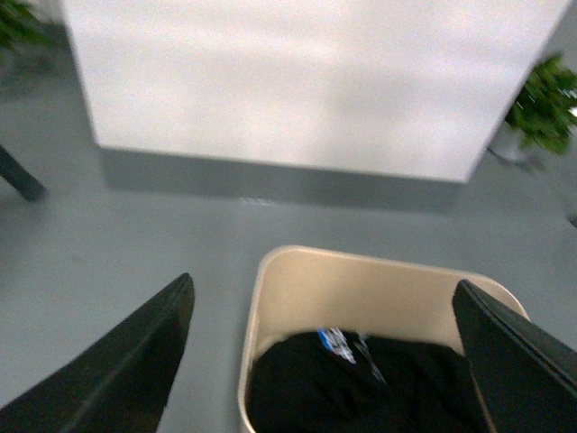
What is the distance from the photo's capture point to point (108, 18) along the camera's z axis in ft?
2.031

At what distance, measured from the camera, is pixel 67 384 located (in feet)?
0.199

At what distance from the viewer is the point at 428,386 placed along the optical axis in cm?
55.3

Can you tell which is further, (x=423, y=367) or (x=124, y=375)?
(x=423, y=367)

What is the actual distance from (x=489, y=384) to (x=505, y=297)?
19.52 inches

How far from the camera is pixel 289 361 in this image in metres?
0.562

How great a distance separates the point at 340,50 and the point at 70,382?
2.392 feet

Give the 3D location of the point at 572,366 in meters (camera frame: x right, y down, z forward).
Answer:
(0.053, 0.027, 0.067)

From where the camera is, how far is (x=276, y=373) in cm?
54.3

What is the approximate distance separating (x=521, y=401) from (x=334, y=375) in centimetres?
52.9

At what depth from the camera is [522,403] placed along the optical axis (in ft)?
0.250

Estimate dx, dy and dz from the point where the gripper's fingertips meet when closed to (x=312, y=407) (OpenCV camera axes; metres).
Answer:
(0.025, 0.249, 0.414)

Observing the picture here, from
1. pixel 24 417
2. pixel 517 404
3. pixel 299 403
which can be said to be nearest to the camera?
pixel 24 417

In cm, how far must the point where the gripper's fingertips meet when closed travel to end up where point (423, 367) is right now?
54.8

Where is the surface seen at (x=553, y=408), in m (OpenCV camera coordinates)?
(0.051, 0.036, 0.069)

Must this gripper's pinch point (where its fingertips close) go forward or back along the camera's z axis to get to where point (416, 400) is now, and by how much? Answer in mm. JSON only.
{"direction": "forward", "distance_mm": 444}

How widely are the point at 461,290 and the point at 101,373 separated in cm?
9.0

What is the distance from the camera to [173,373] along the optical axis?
0.090m

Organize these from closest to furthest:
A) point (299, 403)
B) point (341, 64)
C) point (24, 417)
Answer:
1. point (24, 417)
2. point (299, 403)
3. point (341, 64)

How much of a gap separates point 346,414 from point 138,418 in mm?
518

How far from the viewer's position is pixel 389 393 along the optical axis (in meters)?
0.554

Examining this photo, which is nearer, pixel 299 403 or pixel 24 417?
pixel 24 417

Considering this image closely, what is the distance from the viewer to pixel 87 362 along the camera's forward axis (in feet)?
0.216

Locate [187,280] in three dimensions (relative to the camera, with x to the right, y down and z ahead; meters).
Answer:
(-0.027, 0.016, 0.098)

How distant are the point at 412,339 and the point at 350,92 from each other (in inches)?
19.56

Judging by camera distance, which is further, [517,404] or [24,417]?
[517,404]

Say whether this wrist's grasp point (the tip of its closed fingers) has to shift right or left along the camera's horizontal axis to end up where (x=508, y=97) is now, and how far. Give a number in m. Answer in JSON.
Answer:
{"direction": "right", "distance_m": 0.479}
